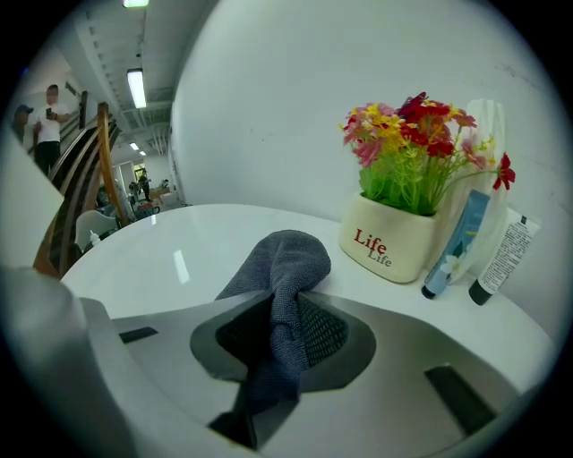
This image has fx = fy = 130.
i need the depth for the cream flower pot at column 393, row 244
In inches, please.
=> 4.6
Report the point-to-point distance between the cream flower pot at column 393, row 244 and the cloth at column 284, row 268. In inches, please.
=> 4.4
Camera-to-cloth at column 284, row 268 range? In inches, please.
=> 4.5
I need the depth offset of the point at column 301, row 148 relative to the point at column 219, row 309, please. In inches, please.
=> 7.9
Compute the depth of the point at column 337, row 150 in camera coordinates. In inches, please.
=> 8.5
How much more distant from the viewpoint is the point at column 198, row 122 than the point at column 205, row 217? In inches, please.
=> 14.8
